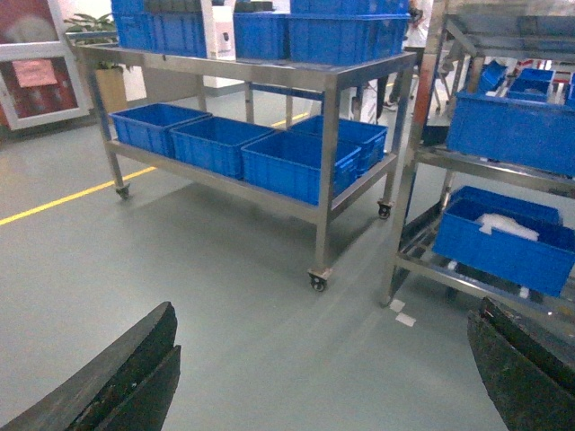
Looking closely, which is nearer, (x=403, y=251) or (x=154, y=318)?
(x=154, y=318)

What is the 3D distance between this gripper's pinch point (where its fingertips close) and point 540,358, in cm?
5.0

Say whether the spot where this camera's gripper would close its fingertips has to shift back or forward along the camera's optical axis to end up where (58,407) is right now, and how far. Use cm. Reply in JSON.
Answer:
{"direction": "back", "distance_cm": 3.4}

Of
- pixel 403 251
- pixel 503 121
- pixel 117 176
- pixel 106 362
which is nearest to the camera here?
pixel 106 362

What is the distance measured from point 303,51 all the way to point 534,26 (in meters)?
0.803

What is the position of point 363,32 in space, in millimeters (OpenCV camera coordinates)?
(242, -692, 1299)

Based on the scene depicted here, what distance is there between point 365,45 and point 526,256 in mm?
925

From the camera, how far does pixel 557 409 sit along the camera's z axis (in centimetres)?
7.0

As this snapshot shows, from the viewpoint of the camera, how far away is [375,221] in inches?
82.16

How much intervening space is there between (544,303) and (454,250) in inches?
16.61

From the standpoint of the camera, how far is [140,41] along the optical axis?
1.809 meters

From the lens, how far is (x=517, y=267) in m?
1.220

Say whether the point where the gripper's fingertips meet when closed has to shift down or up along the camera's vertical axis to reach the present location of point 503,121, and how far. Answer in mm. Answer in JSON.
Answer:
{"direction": "up", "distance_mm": 320}

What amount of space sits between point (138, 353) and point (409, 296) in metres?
1.588

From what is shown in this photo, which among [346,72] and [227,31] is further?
[227,31]

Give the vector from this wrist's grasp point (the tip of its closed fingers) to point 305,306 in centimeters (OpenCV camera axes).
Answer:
(3.2, 31.6, 139.8)

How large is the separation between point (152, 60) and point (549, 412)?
185.3 cm

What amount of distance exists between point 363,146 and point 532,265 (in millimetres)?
798

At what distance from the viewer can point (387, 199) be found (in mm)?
2050

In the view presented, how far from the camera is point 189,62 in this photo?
4.837 feet

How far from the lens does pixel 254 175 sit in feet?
5.148

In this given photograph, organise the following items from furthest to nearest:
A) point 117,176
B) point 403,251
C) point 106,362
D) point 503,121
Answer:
point 117,176
point 403,251
point 503,121
point 106,362

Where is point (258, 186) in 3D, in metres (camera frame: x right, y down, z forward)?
(-0.164, -0.167, 1.586)

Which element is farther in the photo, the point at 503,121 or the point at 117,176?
the point at 117,176

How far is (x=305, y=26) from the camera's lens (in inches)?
55.51

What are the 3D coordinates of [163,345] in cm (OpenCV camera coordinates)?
(-3.3, 3.0, 9.0)

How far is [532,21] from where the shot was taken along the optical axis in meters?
0.919
